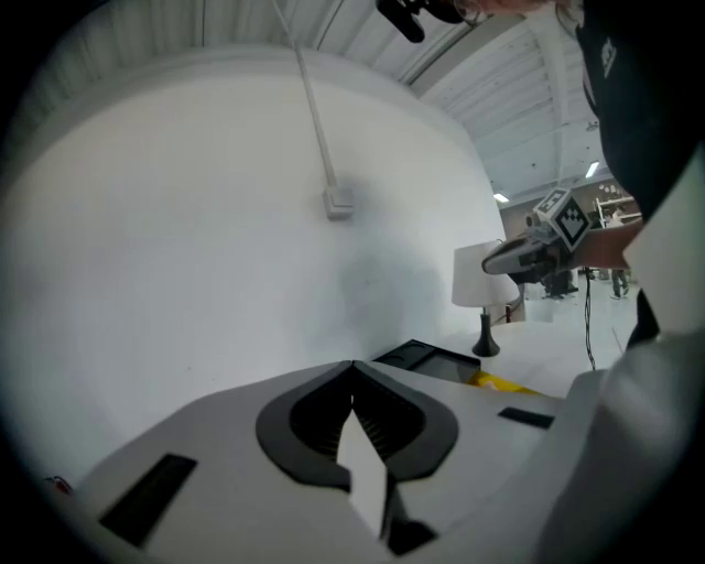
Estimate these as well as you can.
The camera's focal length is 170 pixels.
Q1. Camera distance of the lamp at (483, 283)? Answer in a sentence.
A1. The camera is 381 mm from the lamp at (483, 283).

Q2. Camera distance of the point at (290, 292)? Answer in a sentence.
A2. The camera is 435 mm from the point at (290, 292).

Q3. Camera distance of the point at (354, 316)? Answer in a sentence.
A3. The camera is 514 mm from the point at (354, 316).

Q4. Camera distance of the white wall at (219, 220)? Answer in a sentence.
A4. The camera is 359 mm from the white wall at (219, 220).

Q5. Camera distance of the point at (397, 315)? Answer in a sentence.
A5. The camera is 591 mm from the point at (397, 315).

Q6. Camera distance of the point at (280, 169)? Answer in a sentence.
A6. The camera is 436 mm from the point at (280, 169).

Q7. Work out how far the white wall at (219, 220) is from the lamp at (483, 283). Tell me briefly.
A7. About 726 mm apart.

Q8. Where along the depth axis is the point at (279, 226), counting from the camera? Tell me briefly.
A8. Depth: 432 mm.

